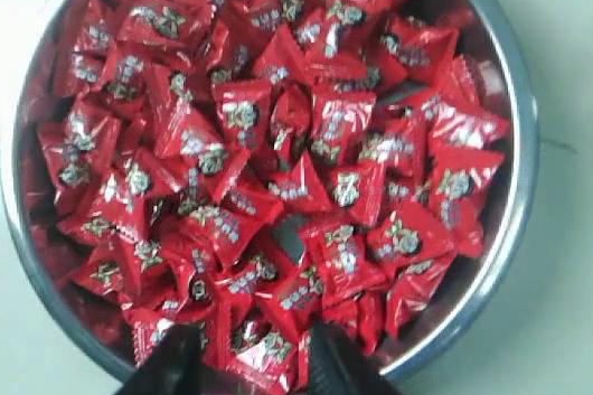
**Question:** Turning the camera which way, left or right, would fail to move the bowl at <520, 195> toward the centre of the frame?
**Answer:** left

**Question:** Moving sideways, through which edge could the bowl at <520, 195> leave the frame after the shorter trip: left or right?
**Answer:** right

